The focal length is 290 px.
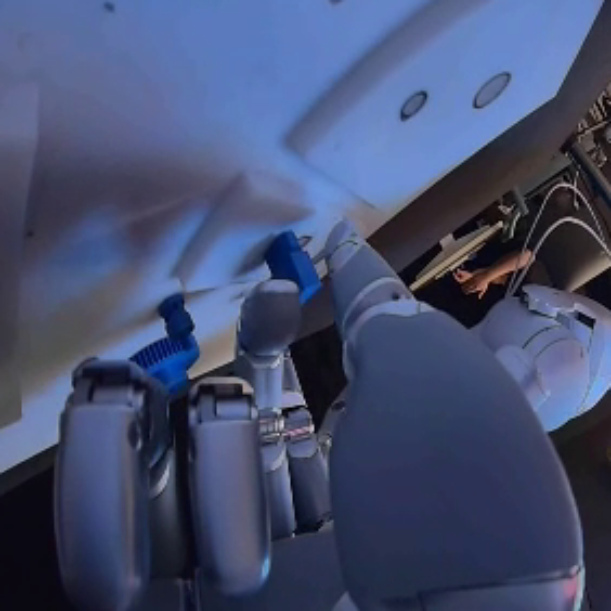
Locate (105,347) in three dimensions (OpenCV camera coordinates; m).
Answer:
(-0.099, 0.013, 0.126)

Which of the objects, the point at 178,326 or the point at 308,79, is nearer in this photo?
the point at 308,79

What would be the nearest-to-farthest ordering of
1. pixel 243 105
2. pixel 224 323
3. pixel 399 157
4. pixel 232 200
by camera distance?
pixel 243 105 < pixel 232 200 < pixel 399 157 < pixel 224 323

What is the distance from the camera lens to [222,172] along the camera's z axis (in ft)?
0.303

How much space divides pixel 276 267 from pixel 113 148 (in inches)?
3.32

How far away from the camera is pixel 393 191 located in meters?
0.165

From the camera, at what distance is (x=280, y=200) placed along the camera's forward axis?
114 millimetres

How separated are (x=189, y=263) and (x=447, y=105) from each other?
120mm

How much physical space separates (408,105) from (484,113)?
69mm

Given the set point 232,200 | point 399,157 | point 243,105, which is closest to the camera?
point 243,105

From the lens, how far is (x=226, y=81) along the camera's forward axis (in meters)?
0.067

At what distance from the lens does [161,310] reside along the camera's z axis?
136 mm

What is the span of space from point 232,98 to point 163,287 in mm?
77

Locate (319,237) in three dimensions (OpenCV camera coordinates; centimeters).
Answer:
(0.7, -3.1, 16.2)

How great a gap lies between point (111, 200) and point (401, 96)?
0.094m

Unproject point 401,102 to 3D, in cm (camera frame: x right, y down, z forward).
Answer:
(3.2, -5.9, 9.4)

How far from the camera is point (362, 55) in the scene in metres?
0.079

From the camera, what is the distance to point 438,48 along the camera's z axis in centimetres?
7.4

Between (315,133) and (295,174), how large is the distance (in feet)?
0.074

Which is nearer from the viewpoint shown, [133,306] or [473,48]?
[473,48]

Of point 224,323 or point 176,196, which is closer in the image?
point 176,196

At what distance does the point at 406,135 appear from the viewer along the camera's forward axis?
0.379 feet

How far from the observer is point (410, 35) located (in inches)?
2.84
